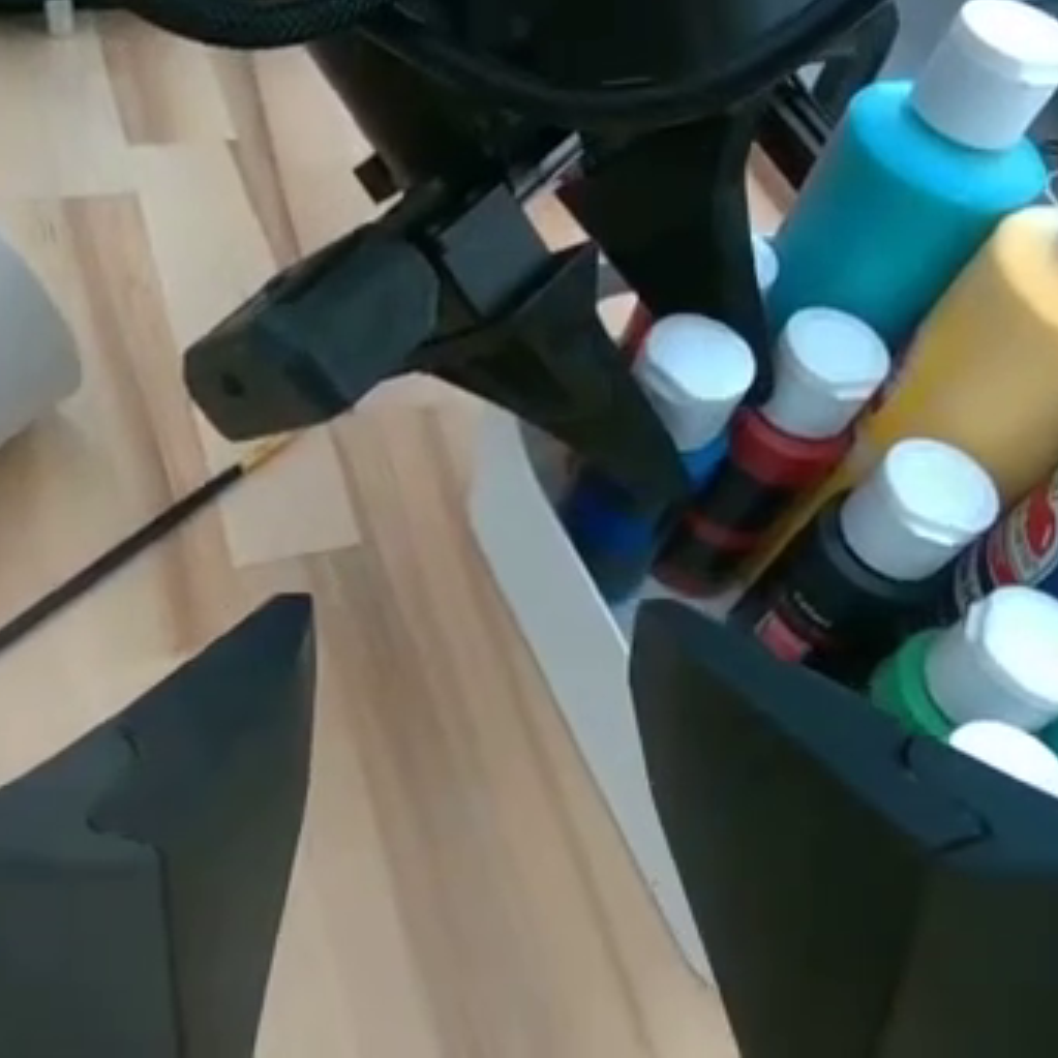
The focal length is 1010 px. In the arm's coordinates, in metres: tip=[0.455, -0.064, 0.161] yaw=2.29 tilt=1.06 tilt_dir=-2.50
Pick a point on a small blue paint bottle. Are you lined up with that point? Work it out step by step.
Small blue paint bottle: at (696, 361)
Going straight down, the gripper lands at: (340, 1035)
Gap right in the picture ≈ 0.068 m
Gap up in the picture ≈ 0.122 m
Picture right, in the arm's axes = (cos(yaw), sin(yaw)) = (cos(2.29), sin(2.29)) = (-0.659, 0.752)
Picture up, in the arm's axes = (-sin(yaw), cos(yaw)) = (-0.752, -0.659)
Move = gap right × picture right + gap up × picture up = 0.068 × (-0.659, 0.752) + 0.122 × (-0.752, -0.659) = (-0.137, -0.029) m
Goal = tip + move = (0.455, -0.064) + (-0.137, -0.029) = (0.318, -0.093) m
Length of the move = √((-0.137)² + (-0.029)²) = 0.140 m
Lined up (within 0.02 m)? 0.140 ≥ 0.02, so no
